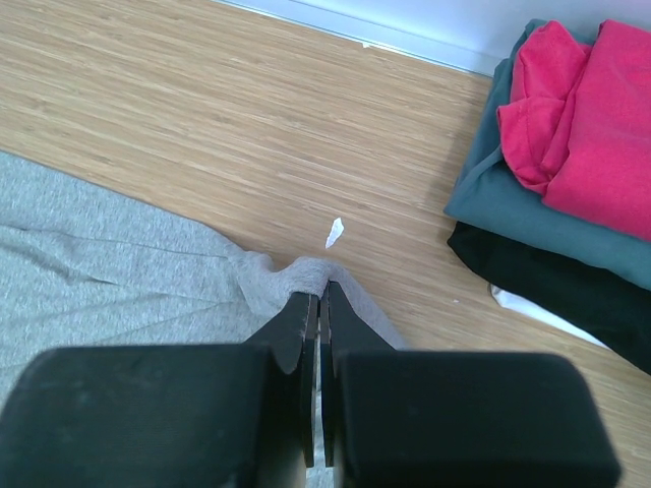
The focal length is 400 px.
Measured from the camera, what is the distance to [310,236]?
0.347m

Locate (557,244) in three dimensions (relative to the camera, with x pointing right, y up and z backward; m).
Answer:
(0.160, -0.001, -0.274)

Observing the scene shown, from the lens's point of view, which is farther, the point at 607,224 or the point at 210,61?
the point at 210,61

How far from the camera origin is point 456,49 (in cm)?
38.9

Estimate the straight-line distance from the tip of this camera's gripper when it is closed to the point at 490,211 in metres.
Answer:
0.183

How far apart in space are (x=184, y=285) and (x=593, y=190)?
0.989ft

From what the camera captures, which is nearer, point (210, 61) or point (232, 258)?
point (232, 258)

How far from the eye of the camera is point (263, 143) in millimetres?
367

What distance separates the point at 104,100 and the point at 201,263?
0.641ft

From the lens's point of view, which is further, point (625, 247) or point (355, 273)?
point (355, 273)

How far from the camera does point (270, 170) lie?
36.1 cm

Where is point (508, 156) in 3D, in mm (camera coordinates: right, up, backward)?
(126, 61, -275)

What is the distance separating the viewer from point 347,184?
35.6 cm

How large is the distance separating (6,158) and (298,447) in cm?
43.8

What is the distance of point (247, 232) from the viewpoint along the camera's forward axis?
34.9 centimetres

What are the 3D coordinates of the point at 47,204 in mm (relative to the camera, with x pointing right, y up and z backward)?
(-255, 35, -359)

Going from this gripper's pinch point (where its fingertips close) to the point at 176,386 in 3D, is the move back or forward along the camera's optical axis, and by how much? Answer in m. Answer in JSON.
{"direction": "back", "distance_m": 0.117}

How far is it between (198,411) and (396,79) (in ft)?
1.288

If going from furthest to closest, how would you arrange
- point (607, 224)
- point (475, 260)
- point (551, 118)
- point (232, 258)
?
point (232, 258) > point (475, 260) > point (551, 118) > point (607, 224)

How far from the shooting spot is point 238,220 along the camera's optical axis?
0.352 meters

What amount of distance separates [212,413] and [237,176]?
34.6 centimetres

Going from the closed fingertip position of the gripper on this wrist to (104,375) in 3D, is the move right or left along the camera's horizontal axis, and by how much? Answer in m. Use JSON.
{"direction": "left", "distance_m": 0.016}

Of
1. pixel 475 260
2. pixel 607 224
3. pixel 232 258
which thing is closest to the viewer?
pixel 607 224

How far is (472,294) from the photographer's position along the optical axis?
332mm

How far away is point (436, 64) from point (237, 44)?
196 mm

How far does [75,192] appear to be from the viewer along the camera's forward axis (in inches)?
14.14

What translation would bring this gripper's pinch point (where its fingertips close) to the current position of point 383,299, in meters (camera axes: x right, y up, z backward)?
(0.050, -0.029, -0.184)
